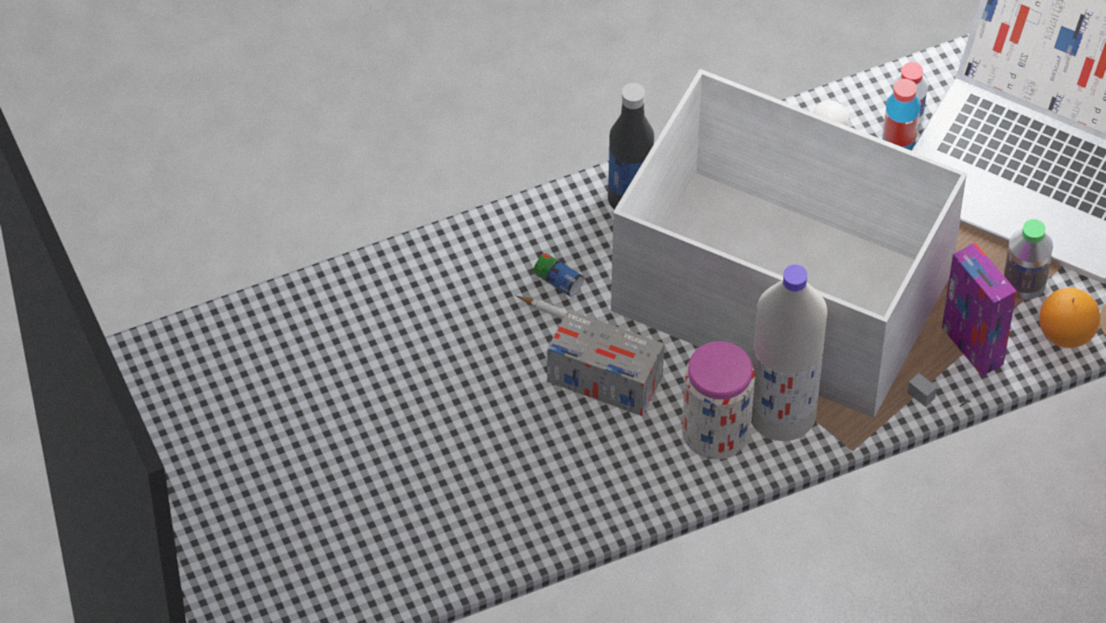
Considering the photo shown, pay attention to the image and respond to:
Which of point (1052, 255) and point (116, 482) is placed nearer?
point (116, 482)

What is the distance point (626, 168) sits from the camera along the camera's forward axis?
17.161ft

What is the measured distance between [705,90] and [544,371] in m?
0.427

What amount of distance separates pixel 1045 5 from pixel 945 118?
205 mm

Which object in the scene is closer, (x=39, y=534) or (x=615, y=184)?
(x=615, y=184)

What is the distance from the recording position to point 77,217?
6483 mm

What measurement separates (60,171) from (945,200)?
1925 mm

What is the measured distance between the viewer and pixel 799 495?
6182 millimetres

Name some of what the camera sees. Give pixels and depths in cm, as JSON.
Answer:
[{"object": "jar", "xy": [717, 400], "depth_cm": 498.3}]

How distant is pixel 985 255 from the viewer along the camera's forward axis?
507.3 cm

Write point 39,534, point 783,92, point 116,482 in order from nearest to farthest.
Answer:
point 116,482 < point 39,534 < point 783,92

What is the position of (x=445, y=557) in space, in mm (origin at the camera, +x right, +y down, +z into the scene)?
(-137, 312, 5009)

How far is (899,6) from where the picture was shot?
6745 mm

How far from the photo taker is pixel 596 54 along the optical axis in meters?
6.682

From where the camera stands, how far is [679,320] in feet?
16.955

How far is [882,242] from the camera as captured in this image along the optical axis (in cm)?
527.7

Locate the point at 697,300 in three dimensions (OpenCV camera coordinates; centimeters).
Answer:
(18.6, -1.5, 511.1)

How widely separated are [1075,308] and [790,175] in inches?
16.56
